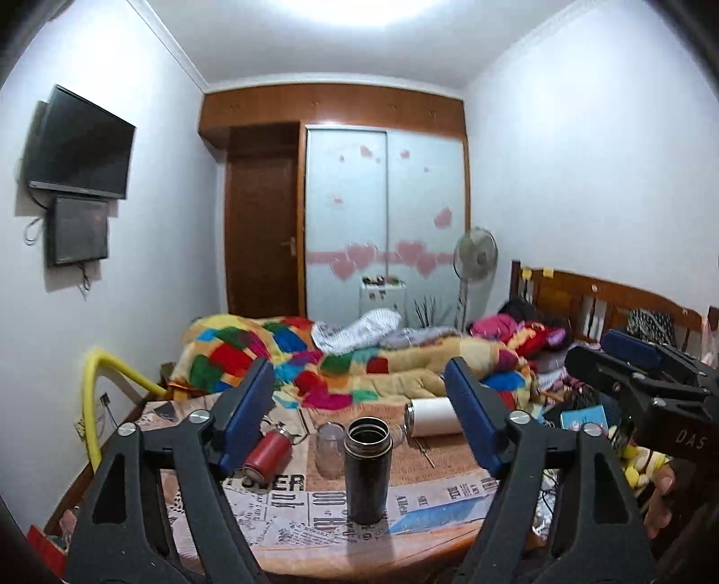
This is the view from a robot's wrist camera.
- The patchwork blanket at x=279, y=355 — depth? Report lengths in millimeters. Number only.
= 1120
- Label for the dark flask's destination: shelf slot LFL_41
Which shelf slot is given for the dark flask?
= The dark flask should go to shelf slot LFL_41.
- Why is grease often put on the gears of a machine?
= Grease reduces friction and wear where the gear teeth rub together.
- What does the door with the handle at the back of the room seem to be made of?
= Brown wood
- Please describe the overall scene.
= This is a lived-in bedroom with white walls, a colorful blanket on the bed and sliding doors decorated with hearts at the back. In front, a few bottles and a clear glass rest on a covered table between dark gripper arms. A screen hangs on the left wall, and a fan stands near the far right corner.
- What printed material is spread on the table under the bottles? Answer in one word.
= Newspaper
